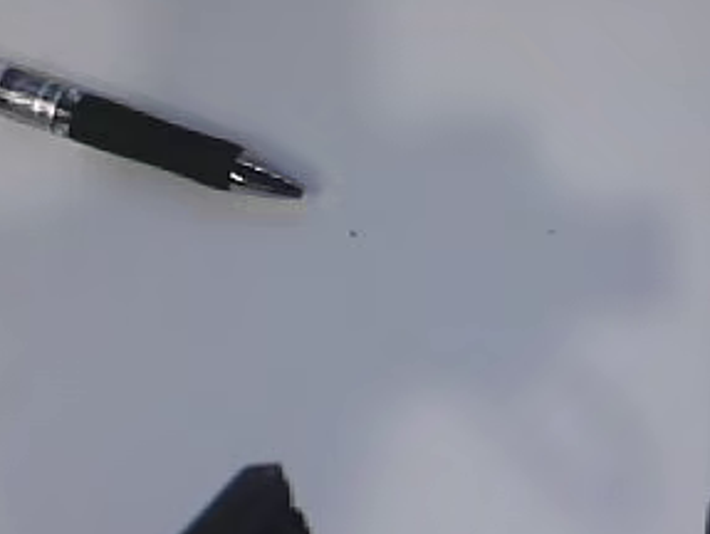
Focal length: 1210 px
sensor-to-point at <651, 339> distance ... 11 in
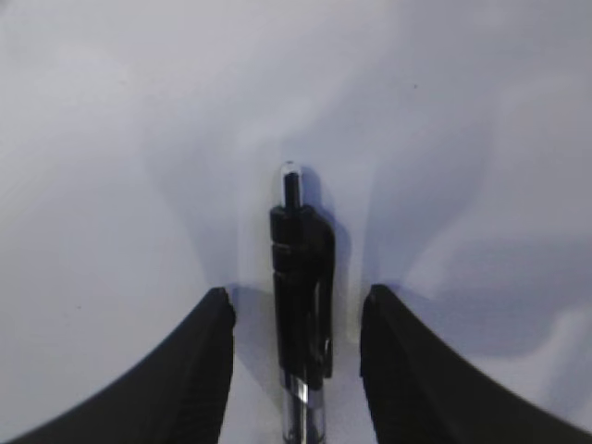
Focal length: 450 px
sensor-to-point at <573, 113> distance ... 4 in
